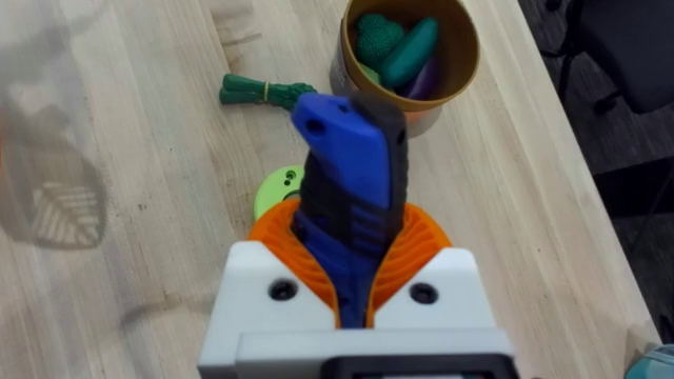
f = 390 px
**Question:** How far does pixel (x=75, y=236) lie from the point of view of this shot? [cm]
**Answer:** I'd estimate 35.0cm.

**Question:** How far back from the lens is pixel (x=340, y=115)? [cm]
**Answer:** Pixel (x=340, y=115) sits about 15.2cm away.

**Question:** Depth reading at pixel (x=493, y=84)? [cm]
**Answer:** The camera is 50.4cm from pixel (x=493, y=84).

**Question:** What's the depth to pixel (x=429, y=261)? [cm]
**Answer:** The depth is 15.3cm.

**Question:** What distance separates pixel (x=499, y=350) from the camera? [cm]
**Answer:** The depth is 10.8cm.

**Question:** Distance of pixel (x=354, y=102) relative to pixel (x=429, y=261)? [cm]
**Answer:** Best guess: 7.1cm.

